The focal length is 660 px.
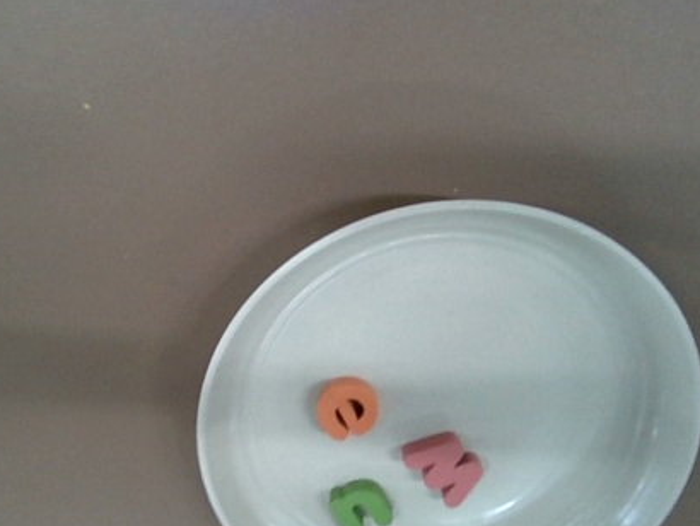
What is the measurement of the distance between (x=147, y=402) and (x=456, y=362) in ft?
0.435

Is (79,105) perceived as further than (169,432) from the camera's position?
No

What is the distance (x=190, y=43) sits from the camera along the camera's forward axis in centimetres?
23.6

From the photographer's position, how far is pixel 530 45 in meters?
0.241

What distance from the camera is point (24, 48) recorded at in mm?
233

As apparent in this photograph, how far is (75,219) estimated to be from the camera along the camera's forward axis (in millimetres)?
252

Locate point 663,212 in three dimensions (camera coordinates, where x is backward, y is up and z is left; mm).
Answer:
(-261, 19, -119)

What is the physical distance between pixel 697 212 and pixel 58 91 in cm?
24.3

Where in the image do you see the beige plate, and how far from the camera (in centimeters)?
[612,327], 26.2 centimeters

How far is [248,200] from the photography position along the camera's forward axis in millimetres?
253

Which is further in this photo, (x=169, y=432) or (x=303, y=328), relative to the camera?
(x=169, y=432)

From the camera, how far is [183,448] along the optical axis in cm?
28.5

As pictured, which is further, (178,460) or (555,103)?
(178,460)

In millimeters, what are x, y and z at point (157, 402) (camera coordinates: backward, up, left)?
(-278, -60, 83)

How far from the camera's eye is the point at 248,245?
0.847 ft

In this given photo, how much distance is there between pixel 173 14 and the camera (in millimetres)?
232

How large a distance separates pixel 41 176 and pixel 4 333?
7.1 cm

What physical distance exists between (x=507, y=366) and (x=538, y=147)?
0.087 meters
